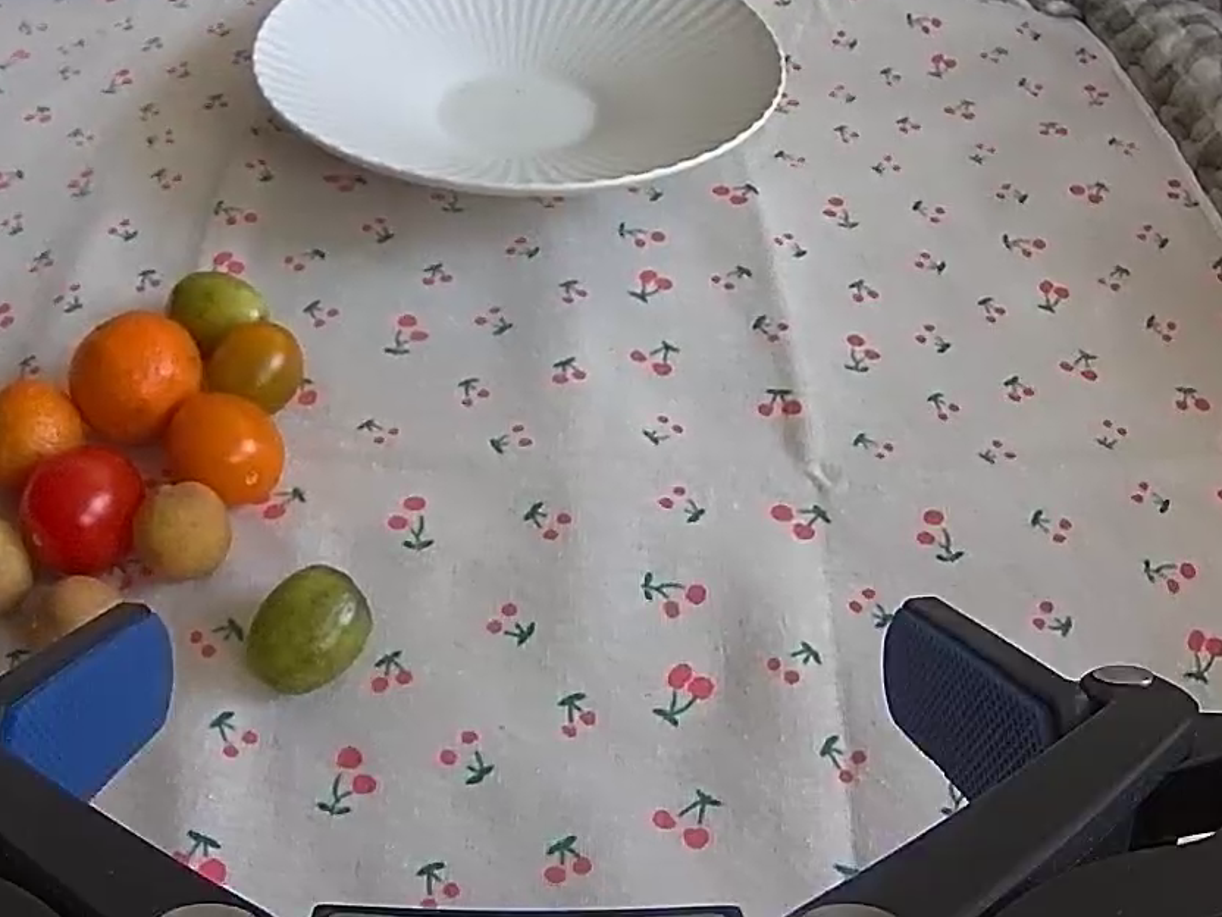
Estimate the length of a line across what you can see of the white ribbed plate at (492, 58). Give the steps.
Physical span ≈ 21.8 cm
Edge pixels: (254, 62), (782, 62)
Apparent span = 782 - 254 = 528 px
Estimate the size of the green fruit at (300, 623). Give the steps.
Physical span ≈ 2.8 cm
Edge pixels: (269, 592), (346, 669)
Apparent span = √((346 - 269)² + (669 - 592)²) = 109 px
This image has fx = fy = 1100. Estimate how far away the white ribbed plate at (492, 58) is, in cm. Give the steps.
Distance = focal length · physical span / apparent span = 1100 · 21.8 / 528 = 45.4 cm
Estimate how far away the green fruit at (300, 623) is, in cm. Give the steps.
Distance = focal length · physical span / apparent span = 1100 · 2.8 / 109 = 28.3 cm
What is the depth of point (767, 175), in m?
0.45
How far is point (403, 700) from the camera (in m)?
0.28
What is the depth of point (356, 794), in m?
0.26
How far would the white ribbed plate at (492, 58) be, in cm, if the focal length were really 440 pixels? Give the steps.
Distance = focal length · physical span / apparent span = 440 · 21.8 / 528 = 18.2 cm
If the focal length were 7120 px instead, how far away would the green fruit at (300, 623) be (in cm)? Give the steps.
Distance = focal length · physical span / apparent span = 7120 · 2.8 / 109 = 182.9 cm
